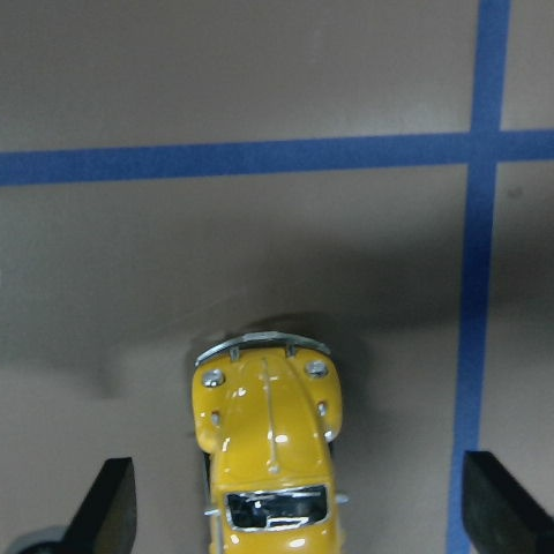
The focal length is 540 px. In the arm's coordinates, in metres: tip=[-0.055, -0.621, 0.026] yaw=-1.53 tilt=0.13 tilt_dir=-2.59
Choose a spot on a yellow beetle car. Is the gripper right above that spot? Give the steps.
Yellow beetle car: at (266, 387)
Where the gripper would land: (291, 459)
Error right in the picture ≈ -0.007 m
Error up in the picture ≈ 0.021 m
Picture right, in the arm's axes = (cos(yaw), sin(yaw)) = (cos(-1.53), sin(-1.53)) = (0.041, -0.999)
Picture up, in the arm's axes = (-sin(yaw), cos(yaw)) = (0.999, 0.041)
Move = error right × picture right + error up × picture up = -0.007 × (0.041, -0.999) + 0.021 × (0.999, 0.041) = (0.021, 0.008) m
Target = tip + move = (-0.055, -0.621) + (0.021, 0.008) = (-0.034, -0.613) m
Distance to move = √(0.021² + 0.008²) = 0.022 m
Lined up (within 0.02 m)? 0.022 ≥ 0.02, so no
